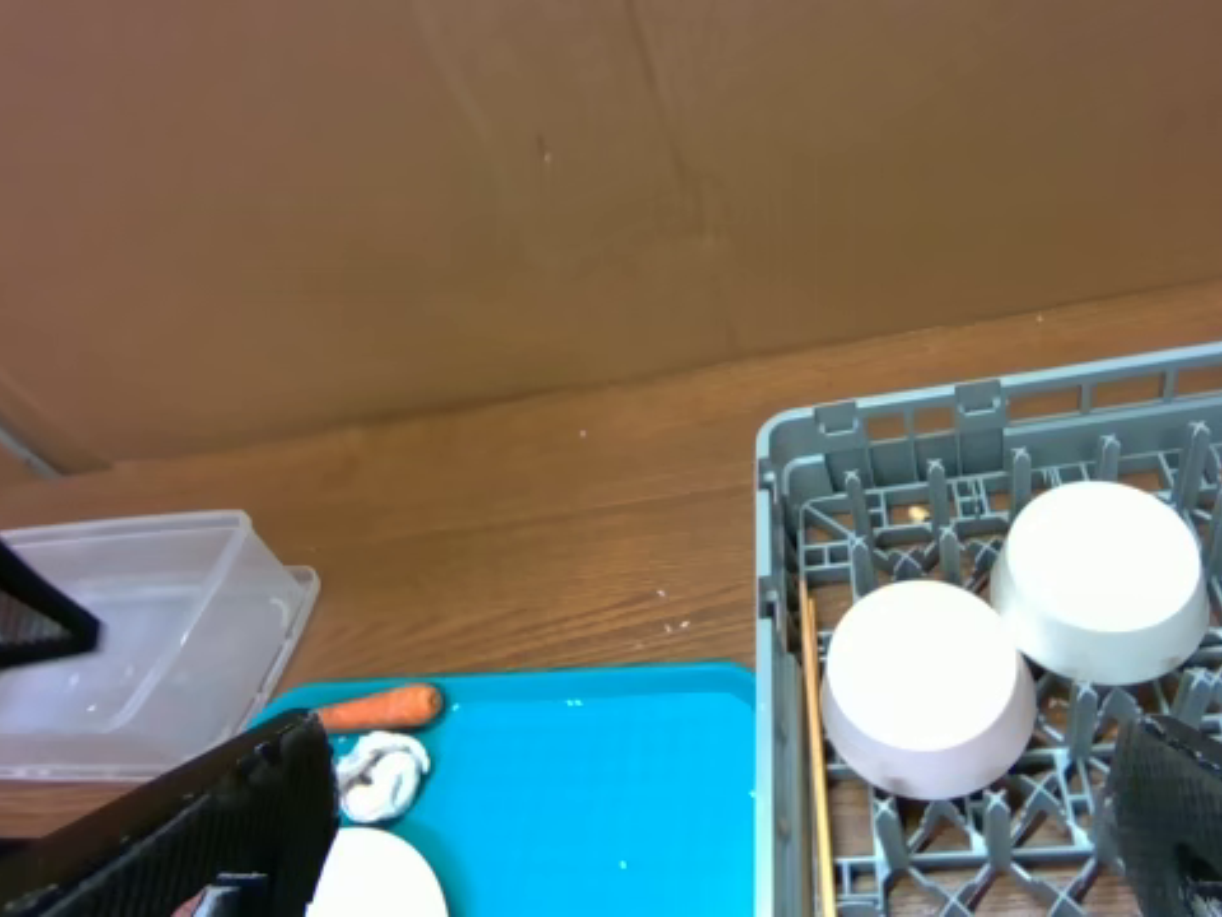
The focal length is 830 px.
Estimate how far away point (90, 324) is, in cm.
80.0
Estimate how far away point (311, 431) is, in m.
0.889
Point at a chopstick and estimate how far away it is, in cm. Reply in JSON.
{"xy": [808, 602], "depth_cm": 56.1}
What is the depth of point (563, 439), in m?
0.774
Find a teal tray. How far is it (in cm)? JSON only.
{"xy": [581, 816], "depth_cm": 52.1}
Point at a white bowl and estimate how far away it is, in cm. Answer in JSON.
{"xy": [925, 686], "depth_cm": 42.3}
